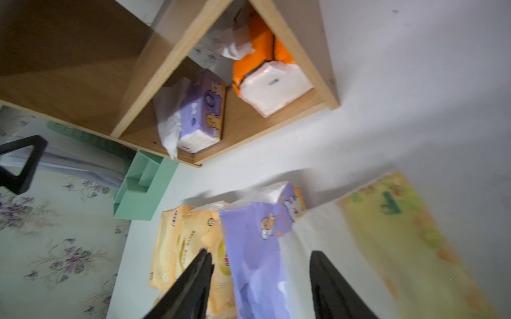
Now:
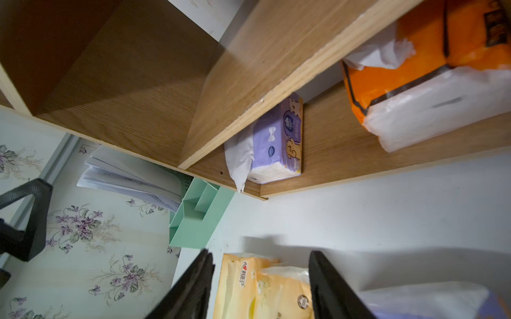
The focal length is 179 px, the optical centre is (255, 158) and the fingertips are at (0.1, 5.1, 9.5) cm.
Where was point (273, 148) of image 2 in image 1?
[194, 119]
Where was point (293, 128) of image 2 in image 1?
[214, 105]
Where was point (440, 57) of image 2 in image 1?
[263, 54]
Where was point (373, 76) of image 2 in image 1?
[238, 64]
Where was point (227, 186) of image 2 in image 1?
[161, 154]
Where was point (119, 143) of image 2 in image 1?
[47, 112]
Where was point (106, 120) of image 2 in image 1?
[32, 92]
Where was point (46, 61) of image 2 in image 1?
out of view
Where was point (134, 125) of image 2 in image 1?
[62, 97]
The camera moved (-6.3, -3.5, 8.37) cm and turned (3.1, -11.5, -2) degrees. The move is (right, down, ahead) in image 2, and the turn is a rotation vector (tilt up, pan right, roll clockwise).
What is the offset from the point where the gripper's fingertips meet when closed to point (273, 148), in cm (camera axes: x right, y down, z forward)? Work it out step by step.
Same point in image 1: (194, 119)
Lens distortion: small
With the camera's turn undone = (194, 119) rotated by (-3.1, 11.5, 2) degrees = (234, 129)
Shift in x = 234 - 273 = -39 px
Pixels from centre = 234 - 255 = -21 px
Depth = (focal length · move right - pixels from centre · move ahead) / shift = (179 · (-6.3) - (-21) · 8.37) / (-39) = (-1127.7 - (-175.77)) / (-39) = -951.93 / (-39) = 24.4 cm
Right of the camera = (x - centre x) · depth / focal length = (273 - 255) · 24.4 / 179 = 2.5 cm
Down from the camera = (y - centre y) · depth / focal length = (148 - 158) · 24.4 / 179 = -1.4 cm
From the fingertips = (right, down, depth) - fingertips = (2.5, -1.4, 24.4) - (0.1, 5.1, 9.5) = (2.4, -6.5, 14.9) cm
Is that point where the fingertips would close? no
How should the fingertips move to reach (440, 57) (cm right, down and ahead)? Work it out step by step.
Same point in image 1: (263, 54)
Lens distortion: small
With the camera's turn undone = (263, 54) rotated by (-3.1, 11.5, 2) degrees = (303, 65)
Shift in x = 303 - 440 = -137 px
Pixels from centre = 303 - 255 = 48 px
Depth = (focal length · move right - pixels from centre · move ahead) / shift = (179 · (-6.3) - 48 · 8.37) / (-137) = (-1127.7 - 401.76) / (-137) = -1529.46 / (-137) = 11.2 cm
Right of the camera ≈ 11.5 cm
Down from the camera ≈ -5.9 cm
From the fingertips = (right, down, depth) - fingertips = (11.5, -5.9, 11.2) - (0.1, 5.1, 9.5) = (11.4, -11.0, 1.7) cm
Is that point where the fingertips would close? no
